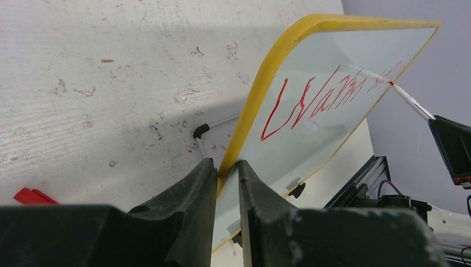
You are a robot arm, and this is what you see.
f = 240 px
Prompt: Of the two upright gridlines in a rule-of-thirds overlay, which one, right or left, is closer to the red cap located at column 33, row 196?
Response: left

Prompt: Discarding the one that sits higher in the picture, which of the red cap located at column 33, row 196 or the marker located at column 408, row 100 is kept?
Response: the red cap

Prompt: Someone behind the camera is looking at the red cap located at column 33, row 196. Which way should they turn their head to see the marker located at column 408, row 100, left or right?
Response: right

